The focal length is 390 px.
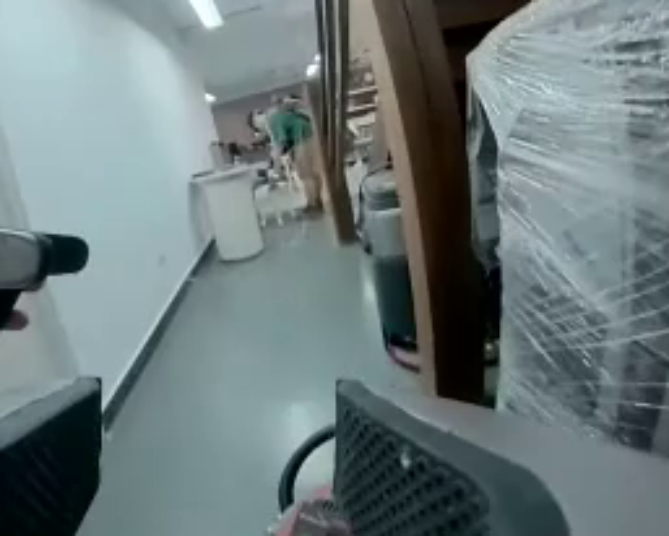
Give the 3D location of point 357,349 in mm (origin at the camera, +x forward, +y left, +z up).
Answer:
(1813, -108, -362)

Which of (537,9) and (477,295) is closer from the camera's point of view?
(537,9)

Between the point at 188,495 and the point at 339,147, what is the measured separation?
7.199 feet

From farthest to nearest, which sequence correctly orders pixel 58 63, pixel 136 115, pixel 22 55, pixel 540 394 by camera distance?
1. pixel 136 115
2. pixel 58 63
3. pixel 22 55
4. pixel 540 394

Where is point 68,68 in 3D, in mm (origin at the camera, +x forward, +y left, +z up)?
(1386, 1204, 927)

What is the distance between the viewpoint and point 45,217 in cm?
113.6

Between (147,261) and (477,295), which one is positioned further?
(147,261)

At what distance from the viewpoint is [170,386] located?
1686 millimetres

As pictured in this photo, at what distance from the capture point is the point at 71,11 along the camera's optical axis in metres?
1.42

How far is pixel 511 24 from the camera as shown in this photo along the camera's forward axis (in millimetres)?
456

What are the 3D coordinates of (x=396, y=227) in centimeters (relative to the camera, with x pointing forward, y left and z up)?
(136.4, -21.0, 13.2)

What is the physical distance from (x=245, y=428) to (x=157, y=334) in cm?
97.0

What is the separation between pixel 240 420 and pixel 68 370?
65.9cm

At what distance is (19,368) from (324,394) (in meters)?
1.08

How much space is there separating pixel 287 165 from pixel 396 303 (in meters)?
2.81

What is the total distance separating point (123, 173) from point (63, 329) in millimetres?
1100

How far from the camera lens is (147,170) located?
228.1cm

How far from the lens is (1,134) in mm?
889

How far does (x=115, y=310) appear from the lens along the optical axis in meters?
1.62

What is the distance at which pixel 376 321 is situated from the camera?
2.03m

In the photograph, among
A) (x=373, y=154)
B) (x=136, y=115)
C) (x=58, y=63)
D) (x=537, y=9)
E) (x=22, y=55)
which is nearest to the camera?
(x=537, y=9)

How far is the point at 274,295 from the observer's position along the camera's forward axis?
2543 mm

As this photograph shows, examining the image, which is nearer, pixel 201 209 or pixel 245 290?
pixel 245 290
